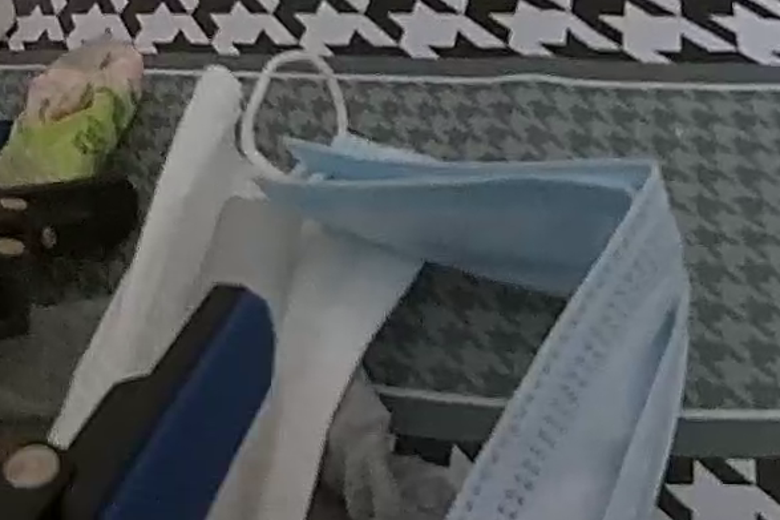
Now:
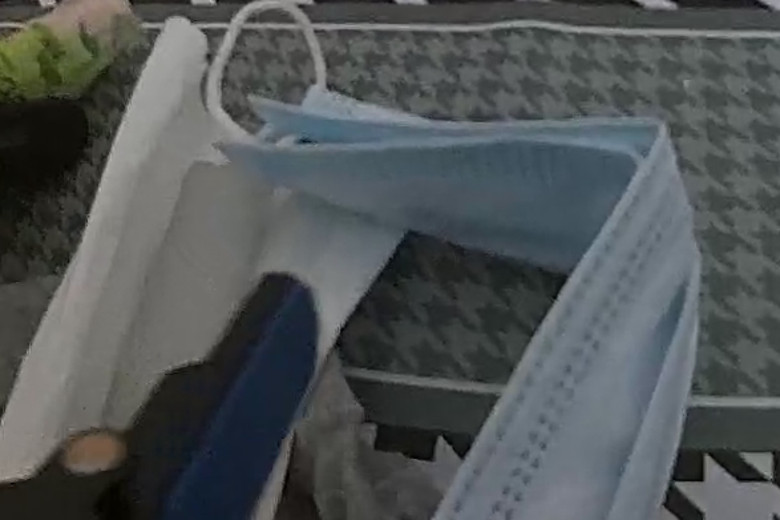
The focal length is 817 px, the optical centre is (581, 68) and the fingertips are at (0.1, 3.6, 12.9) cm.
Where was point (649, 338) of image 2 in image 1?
[643, 353]
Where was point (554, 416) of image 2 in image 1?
[559, 417]
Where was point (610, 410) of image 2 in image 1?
[609, 414]
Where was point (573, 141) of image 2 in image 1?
[573, 179]
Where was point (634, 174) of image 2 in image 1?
[629, 209]
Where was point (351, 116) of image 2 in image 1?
[373, 156]
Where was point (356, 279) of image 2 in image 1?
[379, 305]
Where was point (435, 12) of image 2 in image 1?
[447, 66]
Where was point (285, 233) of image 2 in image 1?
[314, 261]
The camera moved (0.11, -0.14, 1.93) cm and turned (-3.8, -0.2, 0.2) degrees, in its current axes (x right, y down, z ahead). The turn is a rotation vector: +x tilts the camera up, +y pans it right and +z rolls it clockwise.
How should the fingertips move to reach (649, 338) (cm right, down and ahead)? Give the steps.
Match in image 1: (643, 353)
Lens distortion: small
With the camera's turn undone = (643, 353) rotated by (3.8, 0.2, -0.2) degrees = (645, 293)
Disparity in y = 293 - 338 = -45 px
Pixels from centre = 293 - 68 = 225 px
Depth = (focal length * move down - pixels from centre * move ahead) / disparity = (817 * (-0.14) - 225 * 1.93) / (-45) = (-114.38 - 434.25) / (-45) = -548.63 / (-45) = 12.2 cm
Right of the camera ≈ 1.1 cm
Down from the camera ≈ 4.2 cm
Offset = (right, down, depth) - fingertips = (1.1, 4.2, 12.2) - (0.1, 3.6, 12.9) = (1.0, 0.6, -0.7) cm
Would the fingertips close on that exact spot? yes
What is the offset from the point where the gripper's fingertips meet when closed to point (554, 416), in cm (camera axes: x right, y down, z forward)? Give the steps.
Match in image 1: (559, 417)
Lens distortion: noticeable, but triangulation still works here
With the camera's turn undone = (559, 417) rotated by (3.8, 0.2, -0.2) degrees = (563, 355)
Disparity in y = 355 - 416 = -61 px
Pixels from centre = 355 - 68 = 287 px
Depth = (focal length * move down - pixels from centre * move ahead) / disparity = (817 * (-0.14) - 287 * 1.93) / (-61) = (-114.38 - 553.91) / (-61) = -668.29 / (-61) = 11.0 cm
Right of the camera ≈ -0.4 cm
Down from the camera ≈ 5.0 cm
Offset = (right, down, depth) - fingertips = (-0.4, 5.0, 11.0) - (0.1, 3.6, 12.9) = (-0.5, 1.4, -1.9) cm
Would the fingertips close on that exact spot? yes
